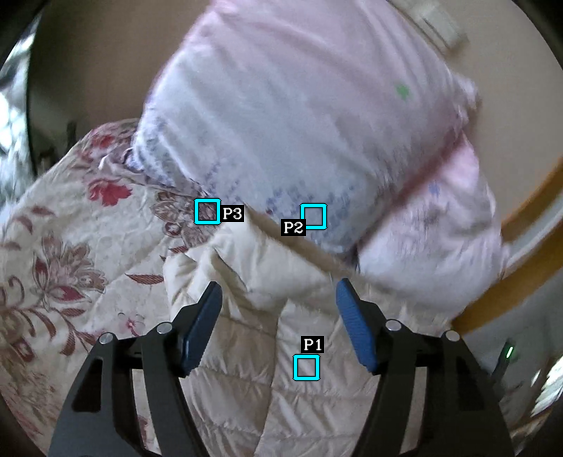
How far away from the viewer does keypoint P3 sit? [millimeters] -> 288 mm.
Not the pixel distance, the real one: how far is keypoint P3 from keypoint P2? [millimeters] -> 146 mm.
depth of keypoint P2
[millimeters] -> 292 mm.
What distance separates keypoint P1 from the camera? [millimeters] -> 182 mm.
